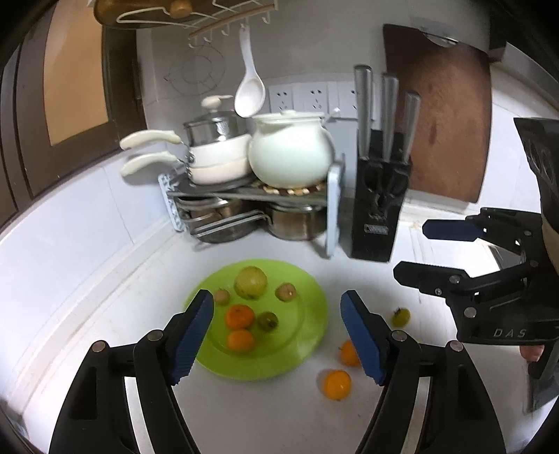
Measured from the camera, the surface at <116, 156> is 36.3 centimetres away.
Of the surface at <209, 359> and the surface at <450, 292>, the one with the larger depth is the surface at <209, 359>.
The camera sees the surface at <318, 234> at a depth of 46.7 centimetres.
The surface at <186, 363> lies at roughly 7.2 centimetres from the camera.
